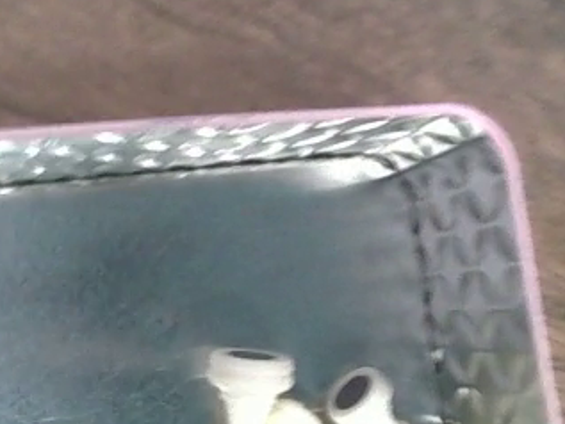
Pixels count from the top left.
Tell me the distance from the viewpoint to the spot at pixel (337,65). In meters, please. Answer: 0.186 m, roughly.
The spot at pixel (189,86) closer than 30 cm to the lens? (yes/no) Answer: Yes.
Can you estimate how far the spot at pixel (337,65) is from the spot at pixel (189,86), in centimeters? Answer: approx 4.0 cm
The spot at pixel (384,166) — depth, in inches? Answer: It's roughly 7.1 in from the lens.
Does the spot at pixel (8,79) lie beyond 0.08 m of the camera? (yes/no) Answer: Yes.
